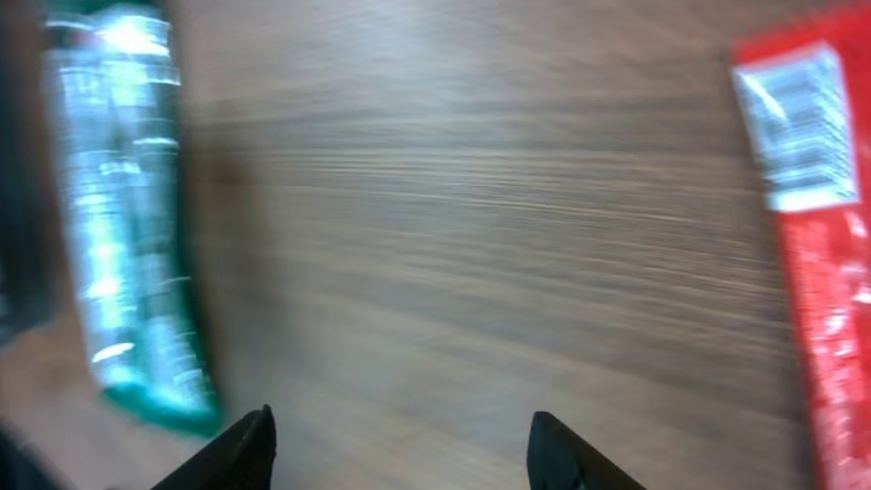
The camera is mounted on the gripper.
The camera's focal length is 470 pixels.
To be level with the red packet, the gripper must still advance 3.4 centimetres.
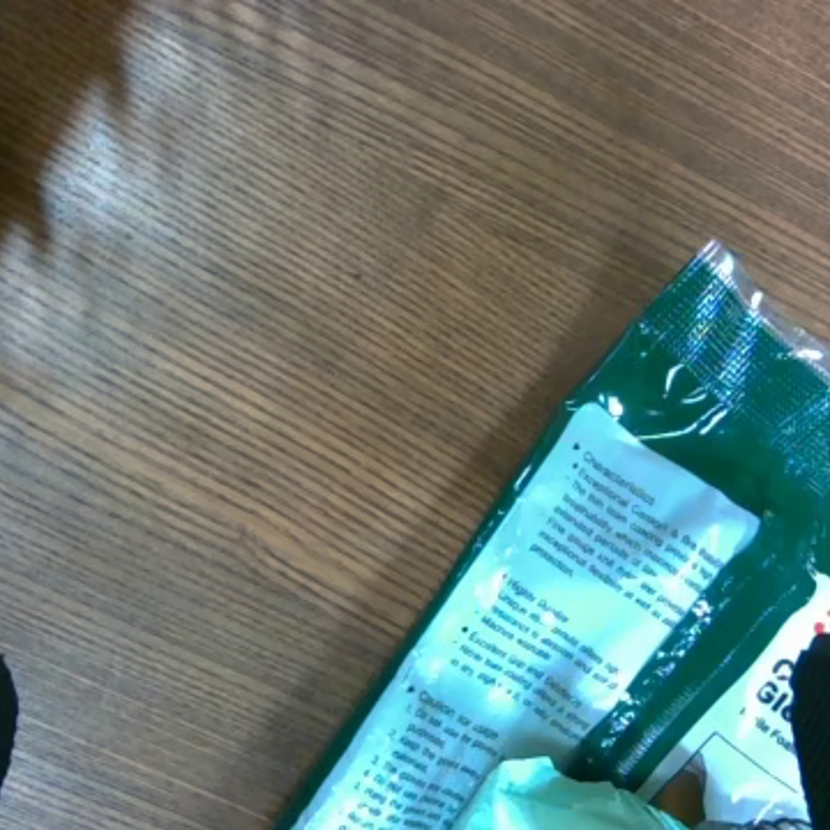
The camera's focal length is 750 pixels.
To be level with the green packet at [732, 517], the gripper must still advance 7.8 centimetres.
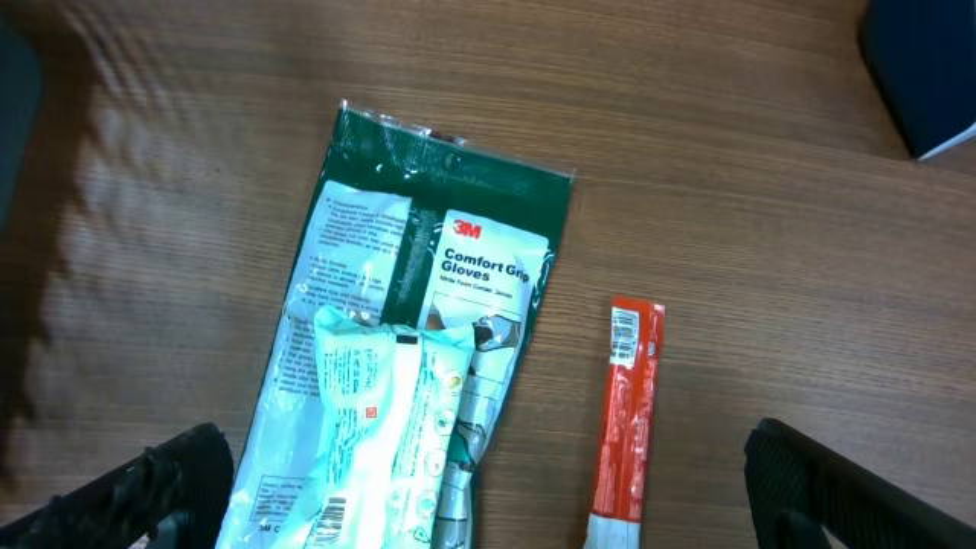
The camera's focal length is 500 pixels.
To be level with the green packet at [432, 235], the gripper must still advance 18.2 centimetres.
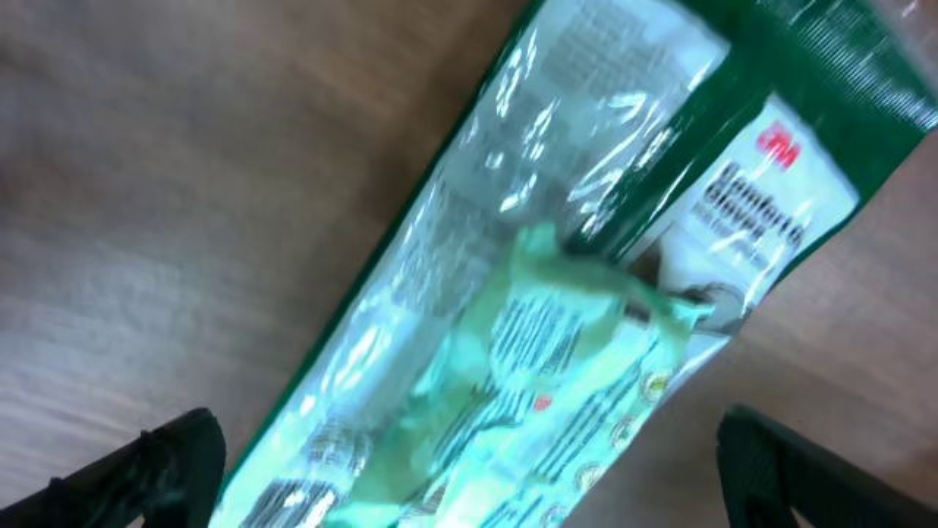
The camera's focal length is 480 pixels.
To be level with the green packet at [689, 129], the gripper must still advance 7.5 centimetres.
